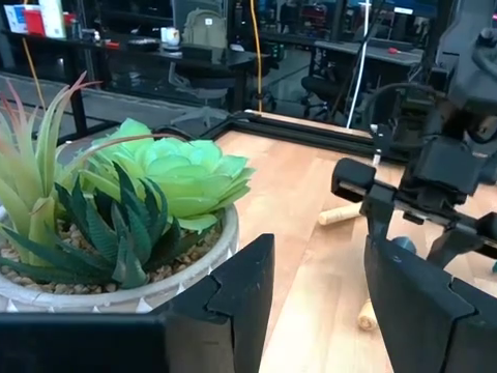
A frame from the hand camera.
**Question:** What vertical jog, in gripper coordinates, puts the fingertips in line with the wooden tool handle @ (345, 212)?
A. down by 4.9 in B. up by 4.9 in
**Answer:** A

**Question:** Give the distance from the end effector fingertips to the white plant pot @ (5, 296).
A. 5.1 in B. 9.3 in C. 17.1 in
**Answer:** A

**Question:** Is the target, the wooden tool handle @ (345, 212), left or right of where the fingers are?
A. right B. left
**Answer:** A

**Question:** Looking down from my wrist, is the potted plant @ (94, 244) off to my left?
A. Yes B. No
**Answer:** A

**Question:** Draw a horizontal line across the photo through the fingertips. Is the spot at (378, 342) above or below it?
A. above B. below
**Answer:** B

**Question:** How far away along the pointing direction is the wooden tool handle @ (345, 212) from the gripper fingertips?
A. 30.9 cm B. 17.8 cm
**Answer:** A

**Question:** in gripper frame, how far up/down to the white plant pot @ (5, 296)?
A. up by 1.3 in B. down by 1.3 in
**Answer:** B

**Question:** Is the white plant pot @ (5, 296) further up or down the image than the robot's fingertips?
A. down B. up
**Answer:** A

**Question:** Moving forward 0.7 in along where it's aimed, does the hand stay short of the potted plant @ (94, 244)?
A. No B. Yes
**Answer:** B

